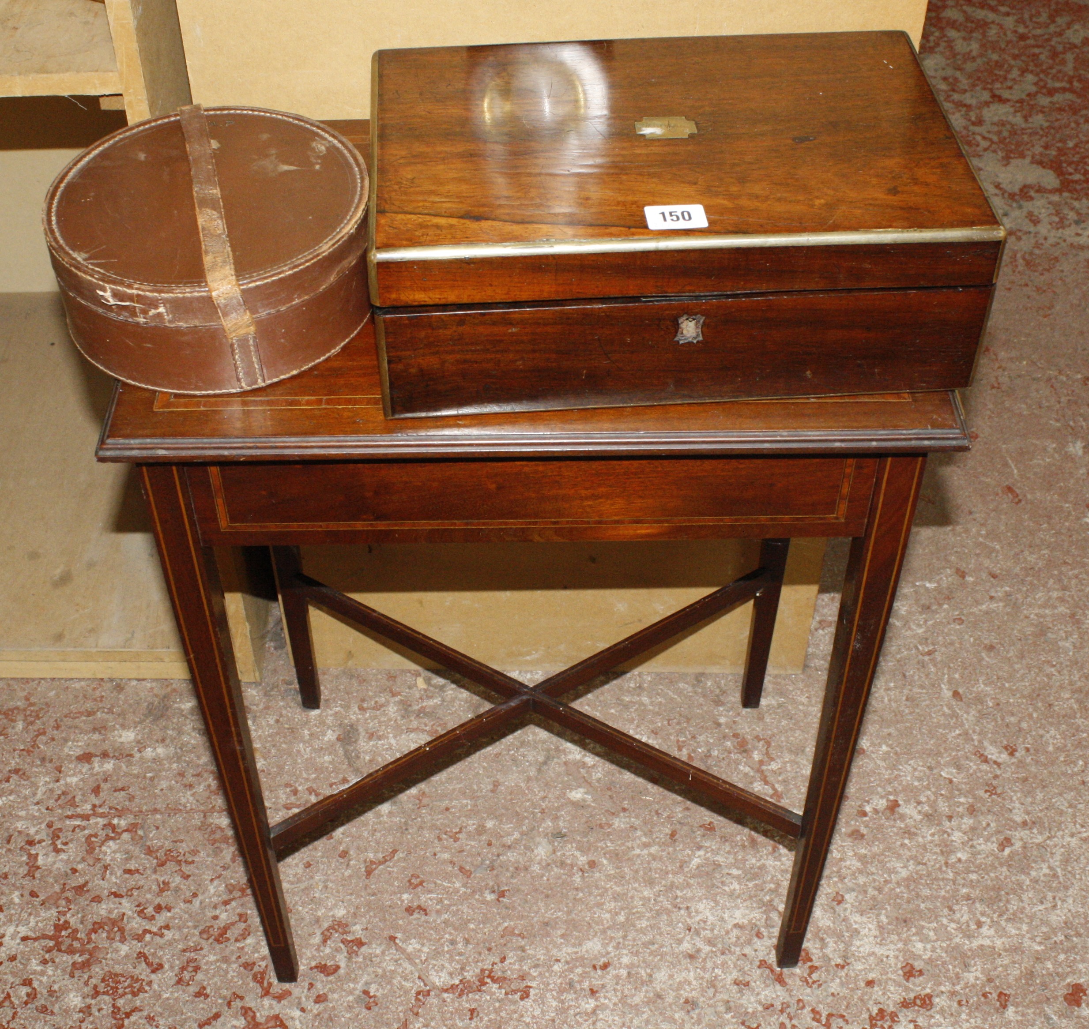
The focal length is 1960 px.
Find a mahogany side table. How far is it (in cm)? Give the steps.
Location: (523, 493)
Edge pixels: (157, 539), (902, 559)
Span in the image = sqrt((902 - 157)^2 + (559 - 539)^2) = 745 px
True span: about 49.4 cm
Distance from the camera = focal length * true span / span in the image = 1960 * 49.4 / 745 = 130.0 cm
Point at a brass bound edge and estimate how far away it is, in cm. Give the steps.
Location: (689, 242)
Edge pixels: (367, 255), (1003, 233)
Span in the image = sqrt((1003 - 367)^2 + (255 - 233)^2) = 636 px
True span: about 39.1 cm
Distance from the camera = focal length * true span / span in the image = 1960 * 39.1 / 636 = 120.5 cm
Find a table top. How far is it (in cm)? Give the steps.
Location: (601, 431)
Edge pixels: (111, 418), (961, 425)
Span in the image = sqrt((961 - 111)^2 + (425 - 418)^2) = 850 px
True span: about 54.5 cm
Distance from the camera = focal length * true span / span in the image = 1960 * 54.5 / 850 = 125.7 cm
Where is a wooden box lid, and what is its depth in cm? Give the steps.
Location: (609, 158)
Edge pixels: (374, 171), (970, 171)
Span in the image = 970 - 374 = 596 px
True span: about 38.5 cm
Distance from the camera = focal length * true span / span in the image = 1960 * 38.5 / 596 = 126.6 cm
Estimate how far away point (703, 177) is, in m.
1.257
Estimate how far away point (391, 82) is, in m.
1.357
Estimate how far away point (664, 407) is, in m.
1.279
